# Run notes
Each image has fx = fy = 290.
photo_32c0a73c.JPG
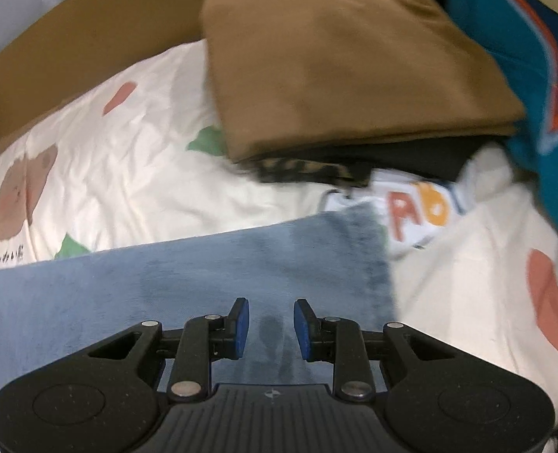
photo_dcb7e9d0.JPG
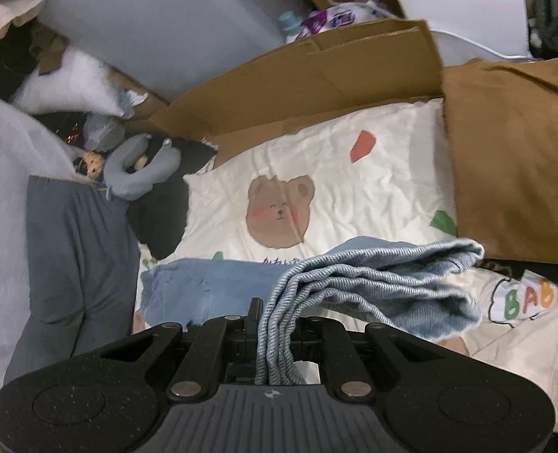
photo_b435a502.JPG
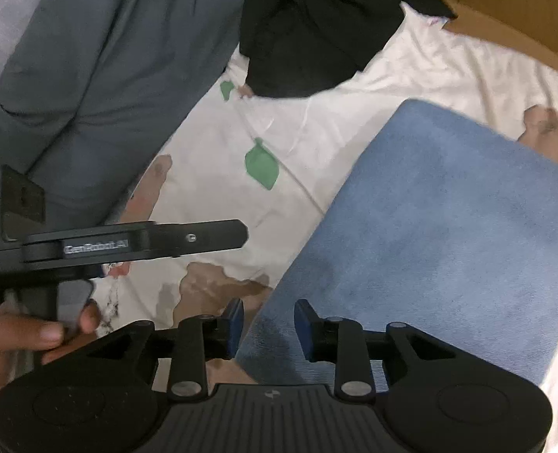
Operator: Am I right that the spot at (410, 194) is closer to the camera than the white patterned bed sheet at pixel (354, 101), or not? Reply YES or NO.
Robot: YES
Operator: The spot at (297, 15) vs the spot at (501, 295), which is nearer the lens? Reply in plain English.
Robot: The nearer one is the spot at (501, 295).
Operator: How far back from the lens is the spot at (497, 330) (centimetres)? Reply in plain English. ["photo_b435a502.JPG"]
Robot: It's 14.1cm away.
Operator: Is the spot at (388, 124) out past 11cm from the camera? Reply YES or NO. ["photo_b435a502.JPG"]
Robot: YES
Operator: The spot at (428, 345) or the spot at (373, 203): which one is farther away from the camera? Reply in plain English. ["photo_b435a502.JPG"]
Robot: I think the spot at (373, 203).
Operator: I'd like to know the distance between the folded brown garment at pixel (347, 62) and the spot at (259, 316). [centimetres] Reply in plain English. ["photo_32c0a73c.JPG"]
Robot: It comes to 20.3cm.
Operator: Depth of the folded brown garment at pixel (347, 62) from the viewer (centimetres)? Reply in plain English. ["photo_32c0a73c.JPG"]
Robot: The camera is 20.0cm from the folded brown garment at pixel (347, 62).
